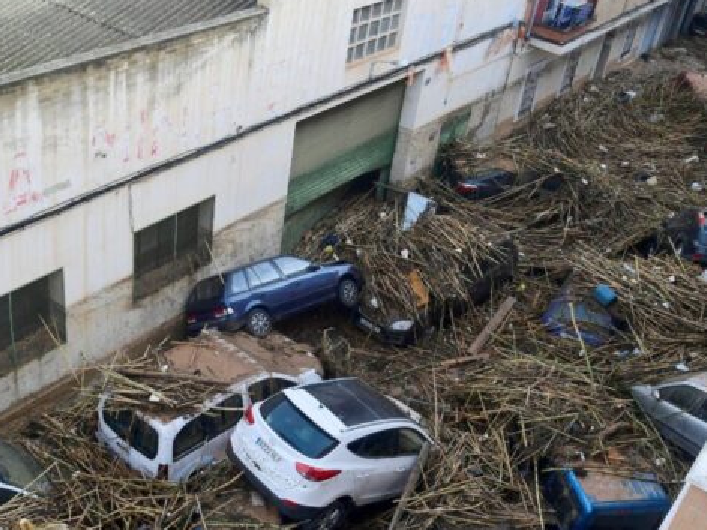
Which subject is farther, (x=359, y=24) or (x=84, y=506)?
(x=359, y=24)

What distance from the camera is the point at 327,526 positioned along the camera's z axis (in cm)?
1079

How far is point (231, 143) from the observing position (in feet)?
47.5

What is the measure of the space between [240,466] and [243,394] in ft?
4.31

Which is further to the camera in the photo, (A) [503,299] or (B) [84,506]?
(A) [503,299]

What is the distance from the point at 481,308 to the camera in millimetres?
16282

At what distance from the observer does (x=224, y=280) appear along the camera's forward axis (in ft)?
49.0

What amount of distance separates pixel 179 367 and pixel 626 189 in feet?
41.5

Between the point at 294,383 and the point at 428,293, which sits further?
the point at 428,293

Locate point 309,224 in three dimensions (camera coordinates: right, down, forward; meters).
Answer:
(-0.92, -0.85, 18.33)

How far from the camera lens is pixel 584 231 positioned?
743 inches

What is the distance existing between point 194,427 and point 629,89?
20.7 metres

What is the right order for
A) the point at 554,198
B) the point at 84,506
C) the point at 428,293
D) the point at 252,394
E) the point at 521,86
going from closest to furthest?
the point at 84,506 < the point at 252,394 < the point at 428,293 < the point at 554,198 < the point at 521,86

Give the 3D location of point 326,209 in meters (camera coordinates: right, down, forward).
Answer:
(-0.59, -1.20, 18.85)

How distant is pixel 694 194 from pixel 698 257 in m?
4.52

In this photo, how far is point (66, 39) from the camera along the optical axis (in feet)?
45.8

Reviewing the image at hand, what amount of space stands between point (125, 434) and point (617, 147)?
16.6 meters

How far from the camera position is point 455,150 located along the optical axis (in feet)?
69.2

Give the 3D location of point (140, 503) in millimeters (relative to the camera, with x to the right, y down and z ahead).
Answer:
(-2576, 2884, 10422)

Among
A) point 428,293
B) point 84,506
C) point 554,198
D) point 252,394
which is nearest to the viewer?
point 84,506

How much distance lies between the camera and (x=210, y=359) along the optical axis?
12.3 metres

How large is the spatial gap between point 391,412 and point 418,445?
0.55 m

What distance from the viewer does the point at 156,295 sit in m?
14.5
